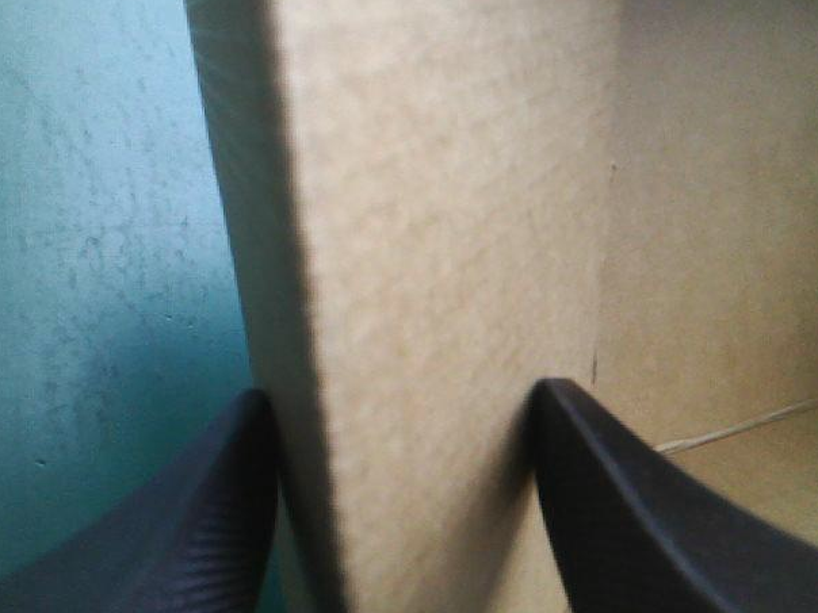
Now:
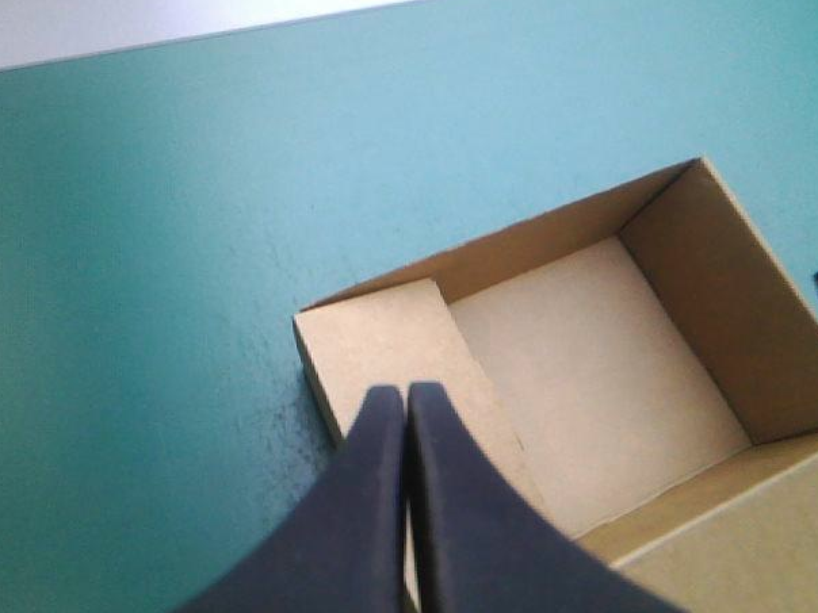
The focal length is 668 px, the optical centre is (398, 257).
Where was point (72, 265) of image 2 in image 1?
out of view
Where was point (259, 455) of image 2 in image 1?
[50, 294]
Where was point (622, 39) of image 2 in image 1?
out of view
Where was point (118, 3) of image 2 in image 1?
out of view
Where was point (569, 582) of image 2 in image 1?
on the gripper
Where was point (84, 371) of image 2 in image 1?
out of view
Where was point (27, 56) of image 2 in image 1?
out of view
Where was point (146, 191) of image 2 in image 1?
out of view
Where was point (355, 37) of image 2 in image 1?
out of view
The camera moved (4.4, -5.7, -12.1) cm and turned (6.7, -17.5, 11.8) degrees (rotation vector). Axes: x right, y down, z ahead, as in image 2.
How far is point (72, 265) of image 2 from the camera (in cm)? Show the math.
Match in image 1: out of view, so can't triangulate
Depth ≈ 47.9 cm
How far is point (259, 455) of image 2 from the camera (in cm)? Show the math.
Match in image 1: (50, 294)
Lens distortion: small
Corrected for the turn = (50, 294) rotated by (-6.7, 17.5, -11.8) degrees = (296, 411)
Parallax in y = 411 - 455 = -44 px
Pixels from centre = 411 - 257 = 154 px
Depth = (focal length × move down - pixels from centre × move ahead) / parallax = (668 × (-5.7) - 154 × (-12.1)) / (-44) = (-3807.6 - (-1863.4)) / (-44) = -1944.2 / (-44) = 44.2 cm
